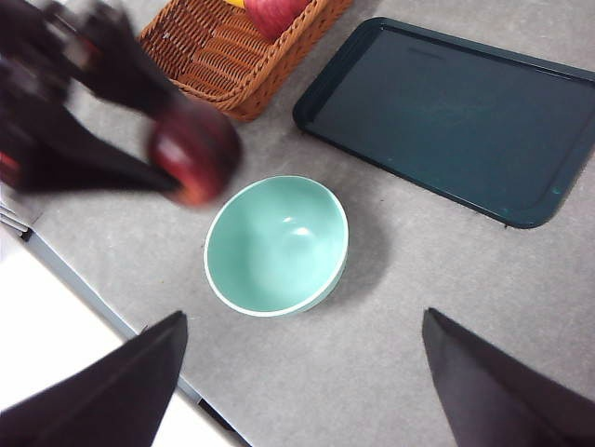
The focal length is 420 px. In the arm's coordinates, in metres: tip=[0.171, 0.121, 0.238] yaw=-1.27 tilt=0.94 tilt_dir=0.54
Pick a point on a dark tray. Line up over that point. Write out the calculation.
Dark tray: pixel (488, 126)
Spot straight below the gripper: (399, 410)
Error right in the picture ≈ 0.106 m
Error up in the picture ≈ 0.232 m
Picture right, in the arm's axes = (cos(yaw), sin(yaw)) = (cos(-1.27), sin(-1.27)) = (0.296, -0.955)
Picture up, in the arm's axes = (-sin(yaw), cos(yaw)) = (0.955, 0.296)
Move = error right × picture right + error up × picture up = 0.106 × (0.296, -0.955) + 0.232 × (0.955, 0.296) = (0.253, -0.033) m
Goal = tip + move = (0.171, 0.121) + (0.253, -0.033) = (0.424, 0.088) m
Length of the move = √(0.253² + (-0.033)²) = 0.255 m
Already lined up (within 0.02 m)? 0.255 ≥ 0.02, so no
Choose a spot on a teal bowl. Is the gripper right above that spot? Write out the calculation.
Teal bowl: pixel (275, 247)
Spot straight below the gripper: (399, 410)
Error right in the picture ≈ -0.096 m
Error up in the picture ≈ 0.140 m
Picture right, in the arm's axes = (cos(yaw), sin(yaw)) = (cos(-1.27), sin(-1.27)) = (0.296, -0.955)
Picture up, in the arm's axes = (-sin(yaw), cos(yaw)) = (0.955, 0.296)
Move = error right × picture right + error up × picture up = -0.096 × (0.296, -0.955) + 0.140 × (0.955, 0.296) = (0.105, 0.133) m
Goal = tip + move = (0.171, 0.121) + (0.105, 0.133) = (0.276, 0.254) m
Length of the move = √(0.105² + 0.133²) = 0.169 m
Lined up (within 0.02 m)? 0.169 ≥ 0.02, so no
